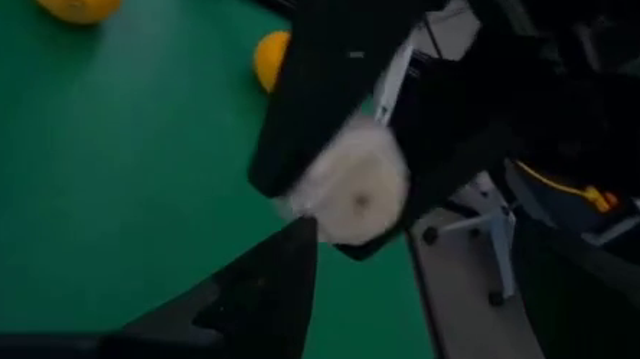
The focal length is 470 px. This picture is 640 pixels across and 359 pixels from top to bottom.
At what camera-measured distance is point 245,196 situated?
13.72 inches

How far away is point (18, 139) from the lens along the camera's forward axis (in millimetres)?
280

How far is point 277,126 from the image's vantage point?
0.104 meters

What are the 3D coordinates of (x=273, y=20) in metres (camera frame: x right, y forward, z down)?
(-0.051, 0.518, -0.175)

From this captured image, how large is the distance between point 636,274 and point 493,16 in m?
0.084

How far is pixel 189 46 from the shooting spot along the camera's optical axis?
0.409 m

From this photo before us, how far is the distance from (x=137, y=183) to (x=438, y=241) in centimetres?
188.9

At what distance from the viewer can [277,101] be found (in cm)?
10.6

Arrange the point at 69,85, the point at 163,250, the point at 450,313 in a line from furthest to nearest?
the point at 450,313 > the point at 69,85 > the point at 163,250

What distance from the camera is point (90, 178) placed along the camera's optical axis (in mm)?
291

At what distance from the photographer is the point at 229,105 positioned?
0.396m

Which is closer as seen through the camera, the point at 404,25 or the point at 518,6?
the point at 404,25

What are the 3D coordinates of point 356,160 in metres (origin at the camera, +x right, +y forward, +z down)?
(0.009, 0.107, -0.004)

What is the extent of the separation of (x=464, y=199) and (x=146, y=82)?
87.49 inches

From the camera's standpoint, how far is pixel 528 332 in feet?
6.696

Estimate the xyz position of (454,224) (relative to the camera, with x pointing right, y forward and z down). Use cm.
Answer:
(62.9, 212.8, 20.9)

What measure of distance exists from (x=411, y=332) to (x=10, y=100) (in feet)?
1.012

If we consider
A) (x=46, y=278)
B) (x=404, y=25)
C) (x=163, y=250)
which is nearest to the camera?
(x=404, y=25)

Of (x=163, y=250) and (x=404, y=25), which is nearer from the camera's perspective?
(x=404, y=25)

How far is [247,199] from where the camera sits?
0.348 m

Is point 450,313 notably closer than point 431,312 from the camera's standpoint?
No

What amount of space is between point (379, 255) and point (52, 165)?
9.44 inches

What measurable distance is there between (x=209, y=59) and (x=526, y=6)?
338 millimetres
